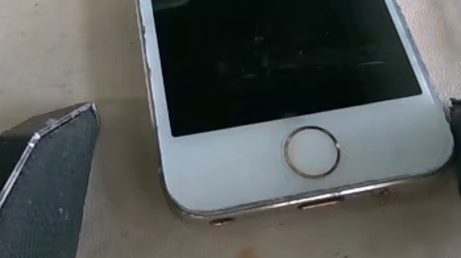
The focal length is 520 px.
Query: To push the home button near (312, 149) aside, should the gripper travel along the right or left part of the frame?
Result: right
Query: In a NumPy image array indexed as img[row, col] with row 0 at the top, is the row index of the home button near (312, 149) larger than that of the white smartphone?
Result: yes
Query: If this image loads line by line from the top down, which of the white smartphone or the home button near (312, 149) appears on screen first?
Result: the white smartphone
